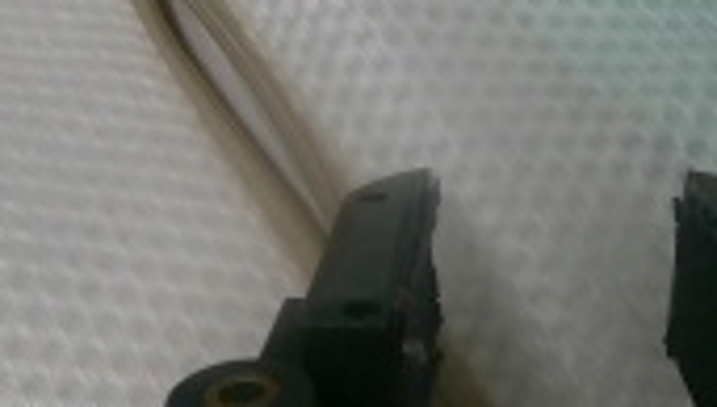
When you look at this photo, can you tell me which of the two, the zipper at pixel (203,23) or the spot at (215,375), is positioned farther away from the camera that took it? The zipper at pixel (203,23) lies farther out.
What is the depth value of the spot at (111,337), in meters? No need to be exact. The spot at (111,337) sits about 0.13 meters away.
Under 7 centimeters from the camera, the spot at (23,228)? No.
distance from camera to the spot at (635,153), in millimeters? The camera is 125 millimeters from the spot at (635,153).
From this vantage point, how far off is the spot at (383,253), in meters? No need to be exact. 0.08 meters.
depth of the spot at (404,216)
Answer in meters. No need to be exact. 0.09 meters or so.
